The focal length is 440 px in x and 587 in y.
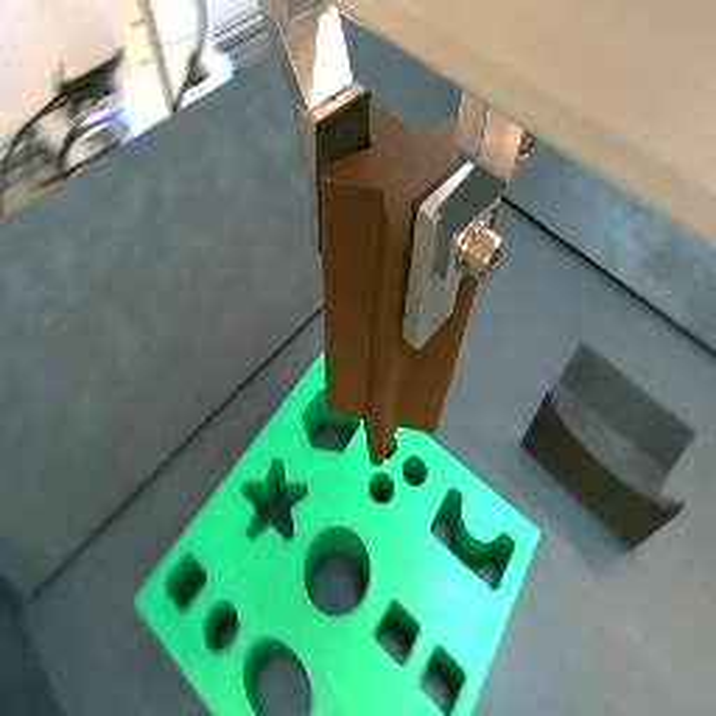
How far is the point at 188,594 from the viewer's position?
0.366 meters

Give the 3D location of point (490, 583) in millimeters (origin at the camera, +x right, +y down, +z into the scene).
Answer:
(118, 140, 365)

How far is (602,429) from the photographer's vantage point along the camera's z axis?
44.1cm

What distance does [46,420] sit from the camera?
1.212ft

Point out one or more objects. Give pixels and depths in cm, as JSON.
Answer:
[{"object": "dark curved block", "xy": [613, 437], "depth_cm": 43.7}, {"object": "green block", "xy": [253, 574], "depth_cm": 33.5}]

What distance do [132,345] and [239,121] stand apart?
7.89 inches

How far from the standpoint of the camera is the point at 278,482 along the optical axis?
39.4 cm

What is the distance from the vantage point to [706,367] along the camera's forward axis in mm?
484

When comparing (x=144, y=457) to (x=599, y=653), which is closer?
(x=599, y=653)

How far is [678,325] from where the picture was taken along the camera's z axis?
0.507 m

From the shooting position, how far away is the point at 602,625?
1.194ft

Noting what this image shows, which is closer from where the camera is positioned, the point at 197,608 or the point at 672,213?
the point at 672,213

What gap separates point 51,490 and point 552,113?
43.6cm

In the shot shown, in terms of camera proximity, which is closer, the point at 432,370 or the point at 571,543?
the point at 432,370

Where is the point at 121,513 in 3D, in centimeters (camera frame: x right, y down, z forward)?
(-21.5, 10.8, 41.0)

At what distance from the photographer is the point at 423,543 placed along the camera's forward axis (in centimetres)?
34.6

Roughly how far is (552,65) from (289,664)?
1.177ft

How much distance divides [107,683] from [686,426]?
540 mm
